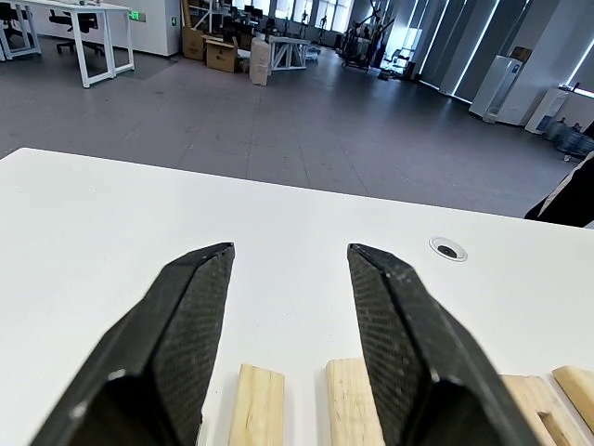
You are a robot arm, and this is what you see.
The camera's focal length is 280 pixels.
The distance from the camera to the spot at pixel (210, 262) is 3.1 inches.
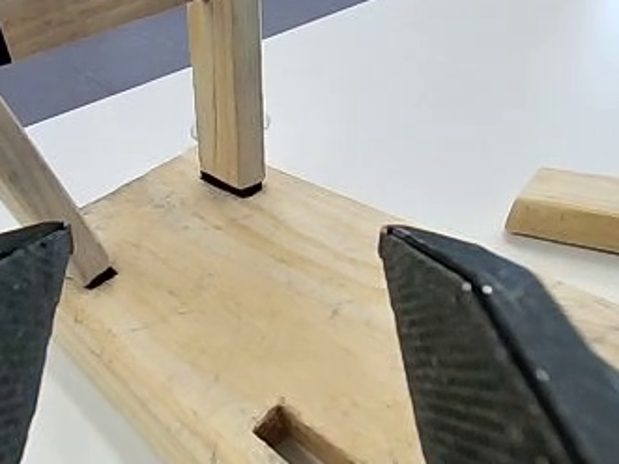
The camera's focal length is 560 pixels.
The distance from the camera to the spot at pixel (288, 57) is 19.7 inches.
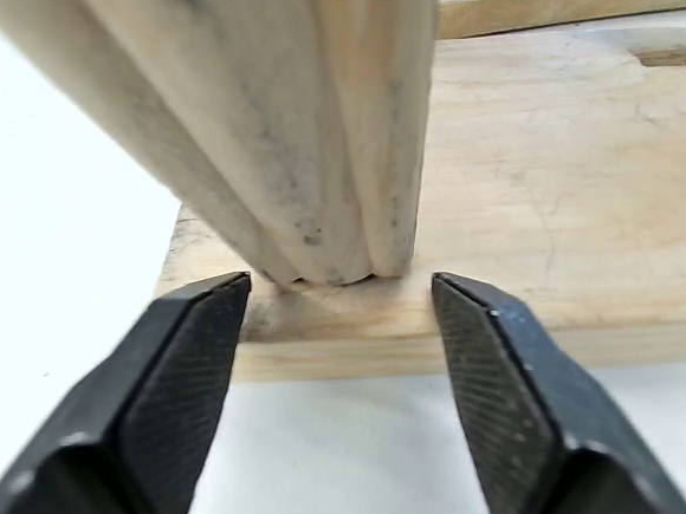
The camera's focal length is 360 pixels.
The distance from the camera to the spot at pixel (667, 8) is 8.5 inches.
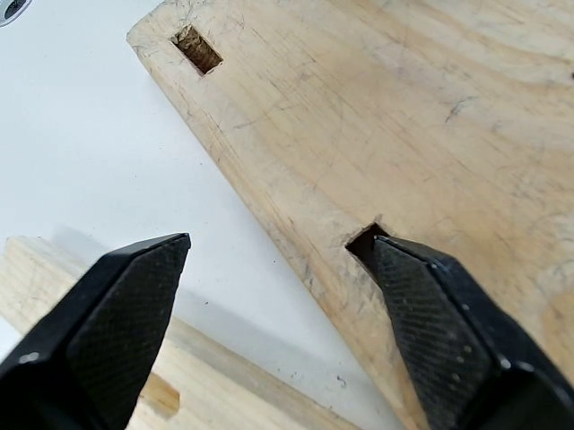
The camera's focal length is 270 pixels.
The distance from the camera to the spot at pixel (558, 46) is 4.2 inches.
